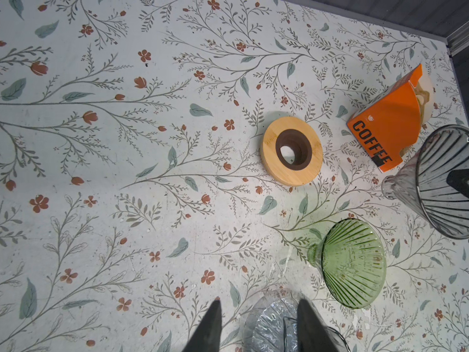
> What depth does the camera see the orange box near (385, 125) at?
approximately 34.4cm
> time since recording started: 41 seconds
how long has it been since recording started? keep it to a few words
41 seconds
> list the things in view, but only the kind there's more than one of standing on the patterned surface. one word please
glasses
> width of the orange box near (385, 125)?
approximately 8.2cm
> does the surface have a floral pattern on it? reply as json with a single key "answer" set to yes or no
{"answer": "yes"}
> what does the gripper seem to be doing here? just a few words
picking up a clear glass
